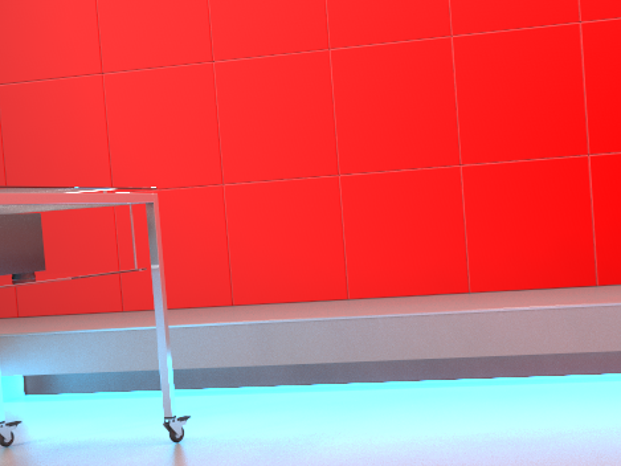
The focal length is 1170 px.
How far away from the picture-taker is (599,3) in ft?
14.2

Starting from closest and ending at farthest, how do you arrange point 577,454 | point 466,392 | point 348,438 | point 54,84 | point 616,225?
1. point 577,454
2. point 348,438
3. point 466,392
4. point 616,225
5. point 54,84

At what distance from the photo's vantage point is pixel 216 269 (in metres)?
4.92

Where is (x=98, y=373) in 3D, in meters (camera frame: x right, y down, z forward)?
(-0.77, 0.52, 4.43)

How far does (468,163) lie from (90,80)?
5.44 ft

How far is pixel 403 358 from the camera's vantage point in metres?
3.82

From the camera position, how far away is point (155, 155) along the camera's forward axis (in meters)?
5.00

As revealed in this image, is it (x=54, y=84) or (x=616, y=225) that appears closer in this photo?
(x=616, y=225)

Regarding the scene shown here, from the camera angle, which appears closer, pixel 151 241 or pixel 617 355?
pixel 151 241

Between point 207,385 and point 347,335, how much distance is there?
26.3 inches

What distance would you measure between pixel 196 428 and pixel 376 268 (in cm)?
144

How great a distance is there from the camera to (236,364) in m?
4.03

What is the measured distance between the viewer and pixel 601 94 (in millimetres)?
4346

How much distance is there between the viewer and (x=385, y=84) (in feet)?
15.2

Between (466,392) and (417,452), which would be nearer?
(417,452)

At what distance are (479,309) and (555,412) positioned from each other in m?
0.64

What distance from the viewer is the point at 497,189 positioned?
14.8 ft

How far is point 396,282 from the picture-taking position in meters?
4.65

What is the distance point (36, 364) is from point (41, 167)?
46.1 inches

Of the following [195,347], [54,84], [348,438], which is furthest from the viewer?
[54,84]

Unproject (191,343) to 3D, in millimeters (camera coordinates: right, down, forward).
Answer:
(-403, 379, 4080)

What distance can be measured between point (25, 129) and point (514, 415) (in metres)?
2.84

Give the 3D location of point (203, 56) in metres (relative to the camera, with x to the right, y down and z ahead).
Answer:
(-0.43, -0.72, 4.91)
